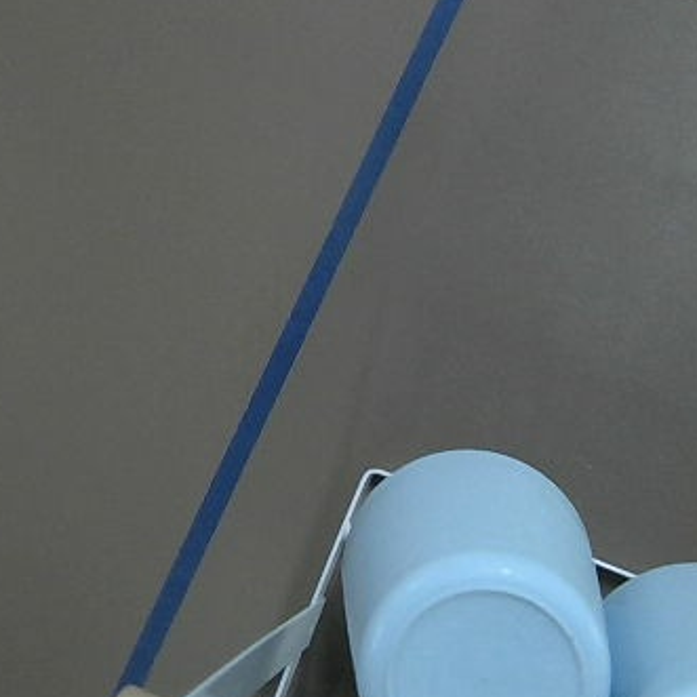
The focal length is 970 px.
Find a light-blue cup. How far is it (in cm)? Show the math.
Pixel: (472, 601)
Endpoints: (350, 644), (599, 604)
Size in the image = √((599 - 350)² + (644 - 604)²) = 252 px
Actual size ≈ 5.7 cm
Distance from the camera = focal length · actual size / size in the image = 970 · 5.7 / 252 = 21.9 cm
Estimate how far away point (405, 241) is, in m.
0.40
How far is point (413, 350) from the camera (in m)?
0.39
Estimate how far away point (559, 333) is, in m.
0.38
